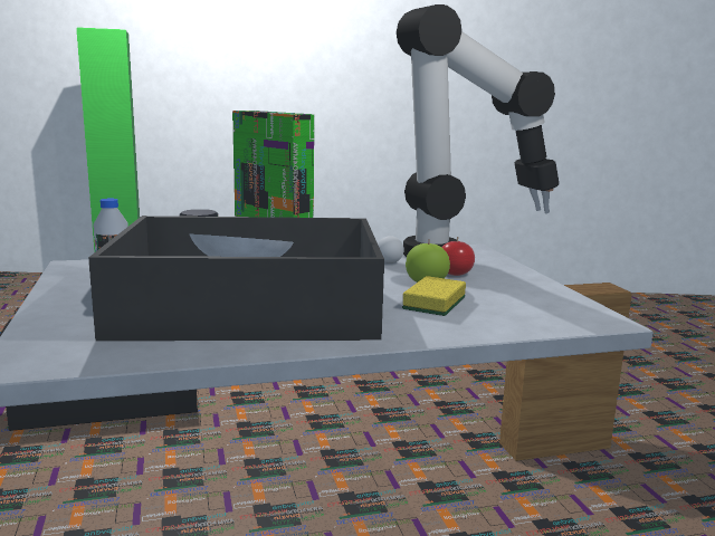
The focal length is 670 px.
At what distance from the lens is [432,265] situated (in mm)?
1191

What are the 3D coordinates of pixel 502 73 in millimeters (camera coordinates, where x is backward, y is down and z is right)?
(-1366, -400, 297)

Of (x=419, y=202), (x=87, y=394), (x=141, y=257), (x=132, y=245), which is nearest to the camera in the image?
(x=87, y=394)

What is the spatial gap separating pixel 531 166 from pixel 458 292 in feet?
1.579

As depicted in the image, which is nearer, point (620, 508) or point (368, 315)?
point (368, 315)

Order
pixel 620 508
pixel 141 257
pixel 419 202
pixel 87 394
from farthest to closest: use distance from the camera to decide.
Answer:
pixel 620 508 > pixel 419 202 > pixel 141 257 > pixel 87 394

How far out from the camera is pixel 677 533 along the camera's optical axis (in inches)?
78.77

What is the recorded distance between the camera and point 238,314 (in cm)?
93.1

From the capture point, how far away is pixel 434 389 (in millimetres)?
2921

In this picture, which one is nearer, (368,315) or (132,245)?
(368,315)

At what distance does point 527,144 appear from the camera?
145.3 cm

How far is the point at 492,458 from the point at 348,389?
0.751m

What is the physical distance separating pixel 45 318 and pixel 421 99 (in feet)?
2.607

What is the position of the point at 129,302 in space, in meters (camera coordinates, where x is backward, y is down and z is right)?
(-0.915, 0.047, -0.314)

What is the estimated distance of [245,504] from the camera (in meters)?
2.086

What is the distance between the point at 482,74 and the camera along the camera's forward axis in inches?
53.40

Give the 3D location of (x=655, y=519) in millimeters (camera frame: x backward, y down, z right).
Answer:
(-2061, 780, 921)

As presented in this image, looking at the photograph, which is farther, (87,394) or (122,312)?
(122,312)

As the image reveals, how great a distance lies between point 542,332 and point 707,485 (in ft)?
5.472

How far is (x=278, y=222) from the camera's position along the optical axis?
1.194 meters

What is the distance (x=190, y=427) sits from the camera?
8.349 feet

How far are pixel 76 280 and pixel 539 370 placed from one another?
1.602 m

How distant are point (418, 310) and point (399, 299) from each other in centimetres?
6.8
